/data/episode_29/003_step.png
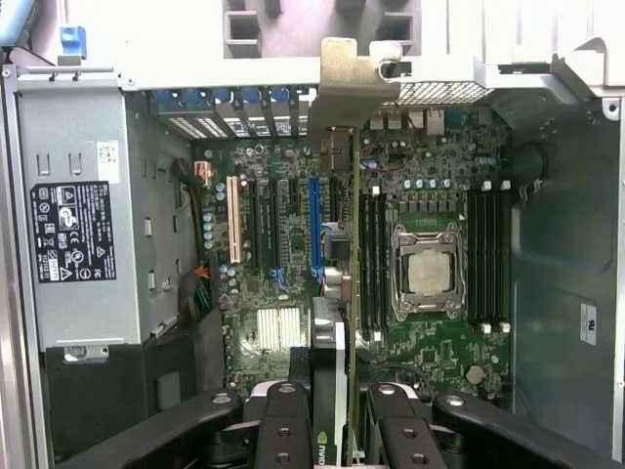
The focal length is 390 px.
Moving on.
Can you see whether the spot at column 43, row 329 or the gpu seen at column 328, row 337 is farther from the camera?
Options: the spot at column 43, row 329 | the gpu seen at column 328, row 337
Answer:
the spot at column 43, row 329
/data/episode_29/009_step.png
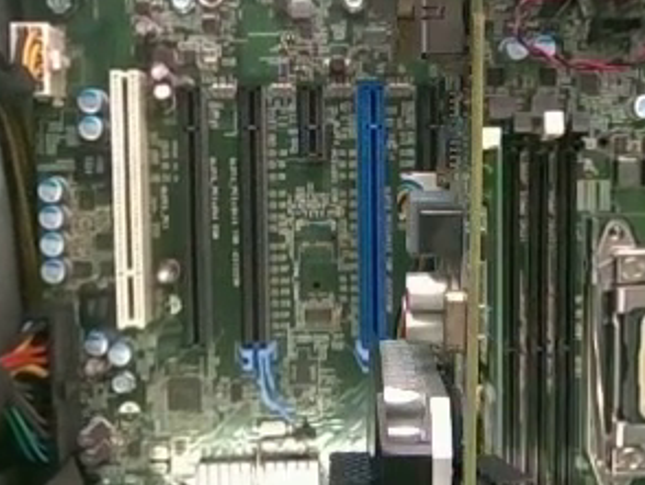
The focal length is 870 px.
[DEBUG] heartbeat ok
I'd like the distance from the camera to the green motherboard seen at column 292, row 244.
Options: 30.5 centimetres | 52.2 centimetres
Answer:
30.5 centimetres
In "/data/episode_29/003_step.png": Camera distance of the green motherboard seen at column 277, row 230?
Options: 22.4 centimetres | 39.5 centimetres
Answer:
39.5 centimetres
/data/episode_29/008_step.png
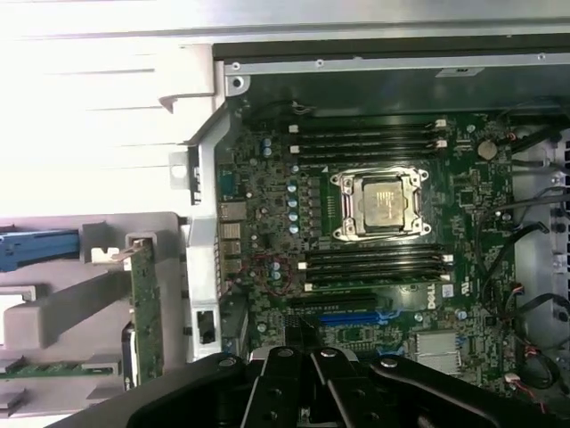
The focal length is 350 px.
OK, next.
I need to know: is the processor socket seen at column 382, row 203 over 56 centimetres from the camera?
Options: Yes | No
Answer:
No
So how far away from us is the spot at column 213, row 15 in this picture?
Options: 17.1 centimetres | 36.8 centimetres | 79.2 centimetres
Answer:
36.8 centimetres
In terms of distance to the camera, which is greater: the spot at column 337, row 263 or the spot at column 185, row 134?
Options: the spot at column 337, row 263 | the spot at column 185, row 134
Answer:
the spot at column 337, row 263
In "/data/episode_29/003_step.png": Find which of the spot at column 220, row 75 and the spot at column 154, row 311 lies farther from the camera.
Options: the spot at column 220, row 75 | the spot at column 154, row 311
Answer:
the spot at column 154, row 311
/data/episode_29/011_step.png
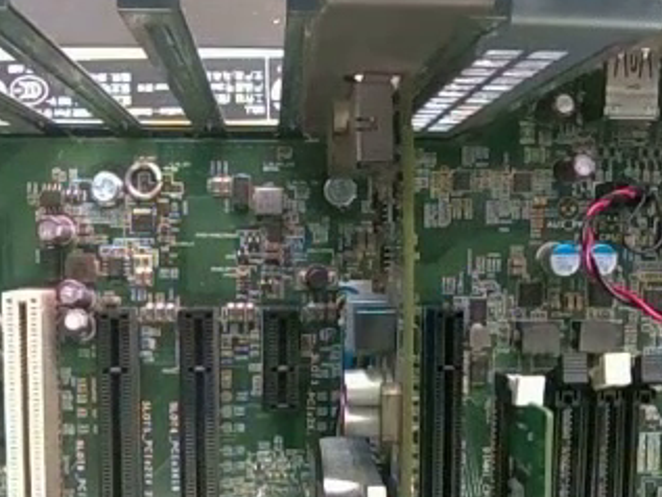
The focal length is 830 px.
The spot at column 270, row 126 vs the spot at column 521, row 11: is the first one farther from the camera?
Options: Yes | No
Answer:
Yes
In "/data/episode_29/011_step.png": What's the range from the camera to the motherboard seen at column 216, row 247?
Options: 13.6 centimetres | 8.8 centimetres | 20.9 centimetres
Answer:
20.9 centimetres
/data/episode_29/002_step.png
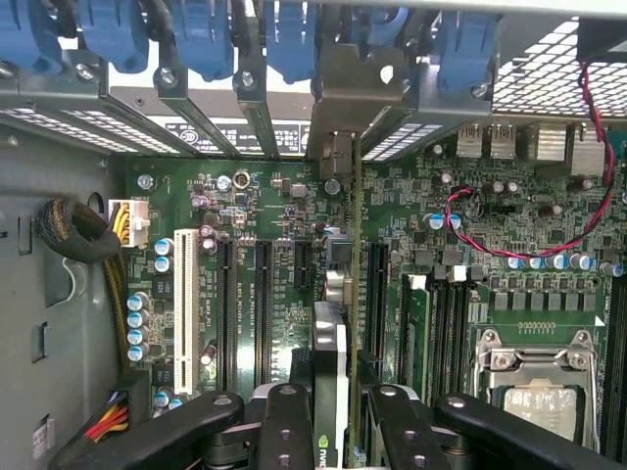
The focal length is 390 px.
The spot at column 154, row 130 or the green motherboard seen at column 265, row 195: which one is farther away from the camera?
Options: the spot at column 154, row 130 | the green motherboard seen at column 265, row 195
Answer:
the green motherboard seen at column 265, row 195
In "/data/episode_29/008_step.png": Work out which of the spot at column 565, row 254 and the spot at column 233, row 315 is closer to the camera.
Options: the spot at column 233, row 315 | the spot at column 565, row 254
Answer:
the spot at column 233, row 315
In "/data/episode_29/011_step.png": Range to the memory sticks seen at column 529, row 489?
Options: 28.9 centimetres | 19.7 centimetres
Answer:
19.7 centimetres
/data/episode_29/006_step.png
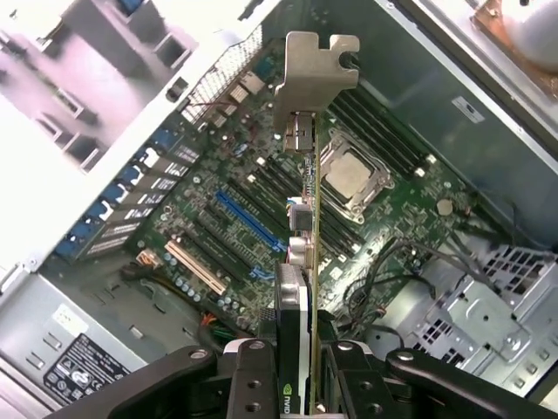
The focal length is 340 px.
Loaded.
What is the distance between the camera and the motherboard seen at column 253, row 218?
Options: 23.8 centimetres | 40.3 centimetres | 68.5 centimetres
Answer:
40.3 centimetres
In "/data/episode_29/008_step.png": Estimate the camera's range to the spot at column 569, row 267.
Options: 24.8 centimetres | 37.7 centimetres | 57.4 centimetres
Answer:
37.7 centimetres
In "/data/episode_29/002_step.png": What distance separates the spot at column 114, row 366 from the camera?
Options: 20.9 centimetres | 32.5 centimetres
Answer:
20.9 centimetres
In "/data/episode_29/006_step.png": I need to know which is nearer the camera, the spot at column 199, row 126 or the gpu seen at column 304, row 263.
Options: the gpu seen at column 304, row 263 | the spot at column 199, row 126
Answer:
the gpu seen at column 304, row 263
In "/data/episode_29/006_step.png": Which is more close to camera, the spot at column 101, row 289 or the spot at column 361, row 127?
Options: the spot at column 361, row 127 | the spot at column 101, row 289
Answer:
the spot at column 101, row 289
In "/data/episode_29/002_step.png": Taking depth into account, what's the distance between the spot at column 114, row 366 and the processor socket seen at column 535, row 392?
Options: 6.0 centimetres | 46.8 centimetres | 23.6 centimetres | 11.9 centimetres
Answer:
23.6 centimetres
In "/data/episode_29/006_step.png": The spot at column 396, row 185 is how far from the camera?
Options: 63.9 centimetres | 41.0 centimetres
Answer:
41.0 centimetres
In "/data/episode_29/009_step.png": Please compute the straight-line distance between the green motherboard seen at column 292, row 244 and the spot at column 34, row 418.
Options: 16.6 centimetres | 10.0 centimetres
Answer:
10.0 centimetres
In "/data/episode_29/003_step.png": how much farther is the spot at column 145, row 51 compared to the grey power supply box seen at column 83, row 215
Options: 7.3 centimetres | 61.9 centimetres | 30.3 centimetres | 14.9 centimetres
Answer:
14.9 centimetres
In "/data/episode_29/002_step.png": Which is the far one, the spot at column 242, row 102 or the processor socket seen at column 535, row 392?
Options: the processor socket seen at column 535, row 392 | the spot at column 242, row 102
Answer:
the processor socket seen at column 535, row 392
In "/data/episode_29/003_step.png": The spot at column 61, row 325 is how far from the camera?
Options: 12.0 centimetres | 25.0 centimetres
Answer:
25.0 centimetres
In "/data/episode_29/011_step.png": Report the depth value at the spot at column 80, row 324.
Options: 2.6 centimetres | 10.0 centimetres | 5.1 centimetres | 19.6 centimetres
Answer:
19.6 centimetres
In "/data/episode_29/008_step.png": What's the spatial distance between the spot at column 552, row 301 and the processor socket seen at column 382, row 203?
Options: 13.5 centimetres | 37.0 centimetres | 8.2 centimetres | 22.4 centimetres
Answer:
22.4 centimetres
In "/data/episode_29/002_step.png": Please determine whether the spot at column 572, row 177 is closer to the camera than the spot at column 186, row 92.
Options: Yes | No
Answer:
No
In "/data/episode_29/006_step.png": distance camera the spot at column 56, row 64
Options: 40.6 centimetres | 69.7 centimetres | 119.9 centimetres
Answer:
40.6 centimetres
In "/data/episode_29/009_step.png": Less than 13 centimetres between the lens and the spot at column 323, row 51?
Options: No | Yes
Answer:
No
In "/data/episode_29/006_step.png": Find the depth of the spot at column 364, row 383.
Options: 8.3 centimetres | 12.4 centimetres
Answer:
8.3 centimetres
